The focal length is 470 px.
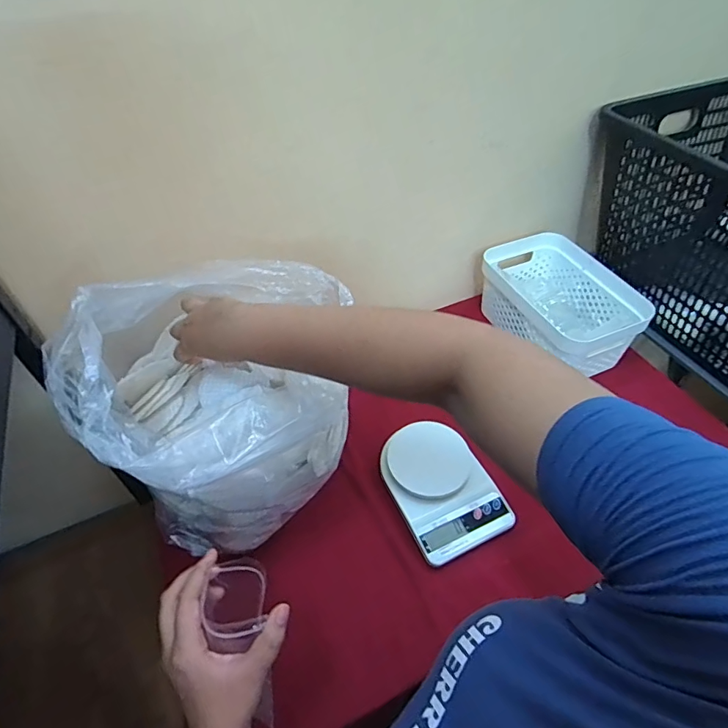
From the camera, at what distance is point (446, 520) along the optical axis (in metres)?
0.592

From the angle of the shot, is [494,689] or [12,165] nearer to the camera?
[494,689]

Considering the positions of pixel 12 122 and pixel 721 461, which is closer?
pixel 721 461

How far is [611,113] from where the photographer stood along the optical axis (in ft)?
2.329

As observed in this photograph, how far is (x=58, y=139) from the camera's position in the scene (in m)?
0.482

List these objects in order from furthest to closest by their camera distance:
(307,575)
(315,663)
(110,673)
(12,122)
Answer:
(110,673) > (307,575) > (315,663) > (12,122)

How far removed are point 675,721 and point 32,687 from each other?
80.0cm

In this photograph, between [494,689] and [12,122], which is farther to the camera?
[12,122]

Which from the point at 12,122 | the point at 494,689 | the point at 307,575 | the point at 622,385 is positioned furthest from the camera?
the point at 622,385

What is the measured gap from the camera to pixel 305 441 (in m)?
0.456

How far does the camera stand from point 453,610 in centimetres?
54.4

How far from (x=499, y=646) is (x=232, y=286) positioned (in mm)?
351

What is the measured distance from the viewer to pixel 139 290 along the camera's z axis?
0.419 meters

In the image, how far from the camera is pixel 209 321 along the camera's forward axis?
0.446 m

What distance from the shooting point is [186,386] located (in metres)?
0.538

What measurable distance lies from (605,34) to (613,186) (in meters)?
0.248

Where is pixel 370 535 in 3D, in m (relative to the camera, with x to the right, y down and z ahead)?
(0.008, 0.219, 0.600)

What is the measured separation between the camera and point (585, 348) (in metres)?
0.692

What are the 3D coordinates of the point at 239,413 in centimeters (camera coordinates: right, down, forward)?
(-11.0, 4.4, 41.9)

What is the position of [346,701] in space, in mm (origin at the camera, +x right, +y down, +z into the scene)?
(-18, 358, 502)

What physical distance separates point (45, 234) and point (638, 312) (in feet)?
2.685

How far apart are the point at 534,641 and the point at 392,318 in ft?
0.776

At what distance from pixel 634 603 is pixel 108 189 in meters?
0.608
